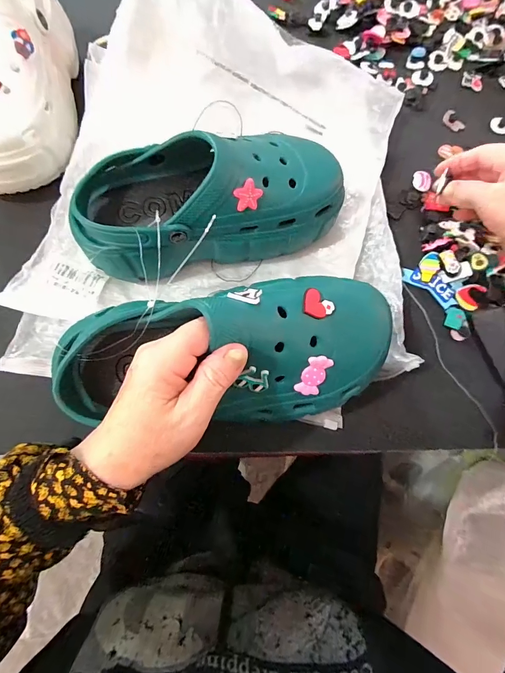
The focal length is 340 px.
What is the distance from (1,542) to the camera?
21.9 centimetres

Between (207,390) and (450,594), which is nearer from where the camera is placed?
(207,390)

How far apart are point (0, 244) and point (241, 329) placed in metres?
0.46

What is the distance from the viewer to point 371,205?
0.38m

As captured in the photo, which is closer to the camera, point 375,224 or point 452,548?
point 375,224

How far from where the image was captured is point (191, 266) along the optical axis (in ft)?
1.21

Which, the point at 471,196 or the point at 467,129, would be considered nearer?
the point at 471,196

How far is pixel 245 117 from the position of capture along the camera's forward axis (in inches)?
14.31

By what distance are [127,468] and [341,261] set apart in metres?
0.29

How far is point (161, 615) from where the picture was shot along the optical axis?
250mm

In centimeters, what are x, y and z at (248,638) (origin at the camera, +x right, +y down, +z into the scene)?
(-0.3, 20.9, 23.8)

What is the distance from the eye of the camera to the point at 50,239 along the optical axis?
361mm

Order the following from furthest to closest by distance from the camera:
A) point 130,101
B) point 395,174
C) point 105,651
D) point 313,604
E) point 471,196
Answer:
point 395,174 > point 130,101 > point 471,196 > point 313,604 > point 105,651

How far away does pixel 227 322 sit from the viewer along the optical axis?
213 millimetres

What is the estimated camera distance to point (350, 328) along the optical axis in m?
0.25

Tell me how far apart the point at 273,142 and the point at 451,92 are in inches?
12.33

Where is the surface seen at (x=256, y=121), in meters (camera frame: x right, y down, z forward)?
(0.004, -0.232, 0.370)

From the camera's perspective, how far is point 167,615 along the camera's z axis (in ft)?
0.82

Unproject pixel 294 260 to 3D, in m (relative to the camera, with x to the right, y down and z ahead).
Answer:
(0.046, -0.083, 0.377)

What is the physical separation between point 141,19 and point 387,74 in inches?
12.45

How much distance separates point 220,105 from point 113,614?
45.4cm

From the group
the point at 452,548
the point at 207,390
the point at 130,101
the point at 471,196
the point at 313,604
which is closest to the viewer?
the point at 207,390

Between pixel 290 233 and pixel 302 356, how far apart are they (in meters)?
0.14
